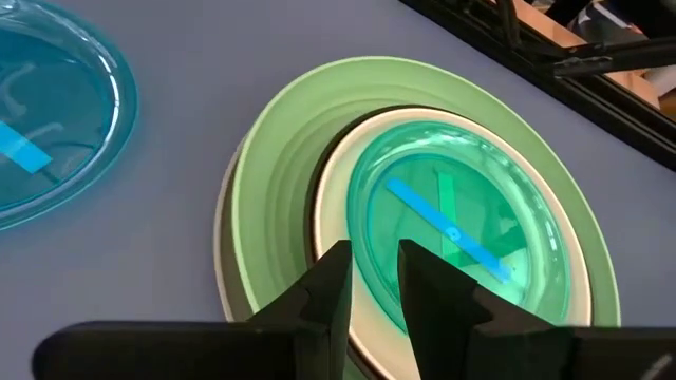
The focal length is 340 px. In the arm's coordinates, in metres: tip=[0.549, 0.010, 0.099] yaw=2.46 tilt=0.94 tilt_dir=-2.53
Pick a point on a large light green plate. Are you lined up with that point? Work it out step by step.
Large light green plate: pixel (353, 86)
Where the gripper would land, going straight down: (299, 312)
Offset right in the image ≈ 0.018 m
Offset up in the image ≈ 0.145 m
Image right, in the arm's axes = (cos(yaw), sin(yaw)) = (cos(2.46), sin(2.46)) = (-0.777, 0.630)
Image up, in the arm's axes = (-sin(yaw), cos(yaw)) = (-0.630, -0.777)
Move = offset right × image right + offset up × image up = 0.018 × (-0.777, 0.630) + 0.145 × (-0.630, -0.777) = (-0.105, -0.101) m
Target = tip + move = (0.549, 0.010) + (-0.105, -0.101) = (0.444, -0.091) m
Distance to move = √((-0.105)² + (-0.101)²) = 0.146 m
Lined up (within 0.02 m)? 0.146 ≥ 0.02, so no
